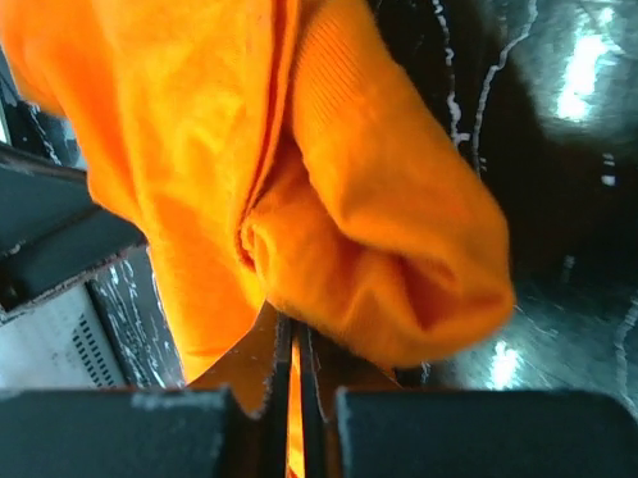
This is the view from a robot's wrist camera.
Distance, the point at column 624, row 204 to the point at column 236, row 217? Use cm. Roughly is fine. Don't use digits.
Eight centimetres.
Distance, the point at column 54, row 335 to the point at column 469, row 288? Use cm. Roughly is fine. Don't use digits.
Fifty-two centimetres.
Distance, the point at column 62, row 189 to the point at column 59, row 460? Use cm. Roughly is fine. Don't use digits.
Nineteen centimetres.
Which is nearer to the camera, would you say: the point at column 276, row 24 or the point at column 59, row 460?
The point at column 59, row 460.
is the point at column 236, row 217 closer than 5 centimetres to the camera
No.
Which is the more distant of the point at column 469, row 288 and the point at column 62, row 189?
The point at column 62, row 189.
